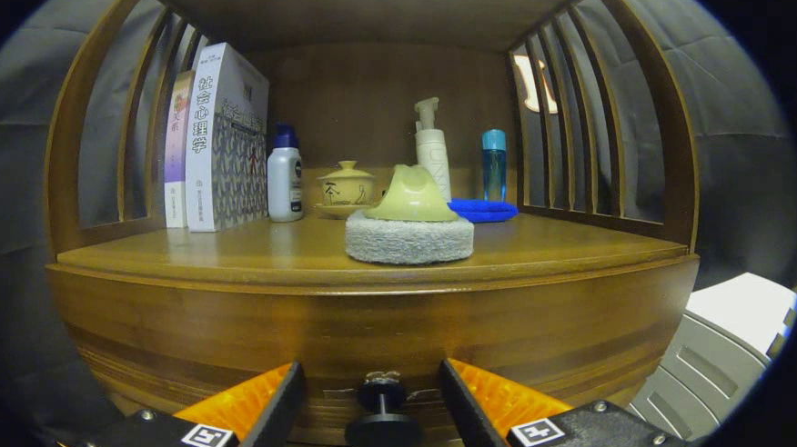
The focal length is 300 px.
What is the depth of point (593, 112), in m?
0.249
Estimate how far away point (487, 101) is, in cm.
45.0
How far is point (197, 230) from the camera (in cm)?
27.2
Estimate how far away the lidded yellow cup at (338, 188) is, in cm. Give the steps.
Actual size ≈ 6.7 cm
Endpoints: (319, 188), (374, 190)
Size in pixels = √((374 − 319)² + (190 − 188)²) = 55 px
Depth = focal length × actual size ÷ size in pixels = 300 × 6.7 ÷ 55 = 36.5 cm
